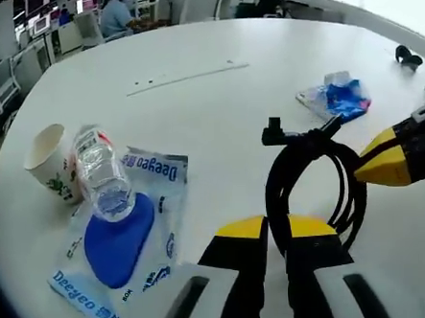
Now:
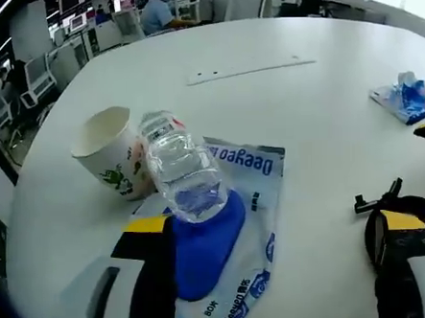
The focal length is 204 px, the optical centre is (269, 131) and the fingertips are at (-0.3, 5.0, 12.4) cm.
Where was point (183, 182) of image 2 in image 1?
[103, 188]
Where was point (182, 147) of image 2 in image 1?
[98, 158]
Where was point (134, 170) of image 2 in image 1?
[71, 178]
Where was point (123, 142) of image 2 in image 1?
[59, 155]
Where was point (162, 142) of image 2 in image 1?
[86, 154]
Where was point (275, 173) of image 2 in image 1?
[179, 179]
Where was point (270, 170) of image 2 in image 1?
[175, 177]
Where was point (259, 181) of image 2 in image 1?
[166, 186]
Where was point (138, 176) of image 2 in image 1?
[74, 183]
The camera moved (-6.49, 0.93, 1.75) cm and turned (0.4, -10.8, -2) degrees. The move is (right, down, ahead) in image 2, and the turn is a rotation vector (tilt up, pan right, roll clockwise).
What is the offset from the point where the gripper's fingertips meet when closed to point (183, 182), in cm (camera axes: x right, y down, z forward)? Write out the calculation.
Match in image 1: (103, 188)
Lens distortion: too large to triangulate
Estimated depth ≈ 14.4 cm
Right of the camera ≈ -6.6 cm
Down from the camera ≈ 4.0 cm
From the fingertips = (right, down, depth) − fingertips = (-6.6, 4.0, 14.4) − (-0.3, 5.0, 12.4) = (-6.3, -1.0, 2.0) cm
Between the fingers? no
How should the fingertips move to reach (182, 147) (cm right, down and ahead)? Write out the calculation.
Match in image 1: (98, 158)
Lens distortion: too large to triangulate
Estimated depth ≈ 15.5 cm
Right of the camera ≈ -7.1 cm
Down from the camera ≈ 1.3 cm
From the fingertips = (right, down, depth) − fingertips = (-7.1, 1.3, 15.5) − (-0.3, 5.0, 12.4) = (-6.8, -3.7, 3.1) cm
Between the fingers? no
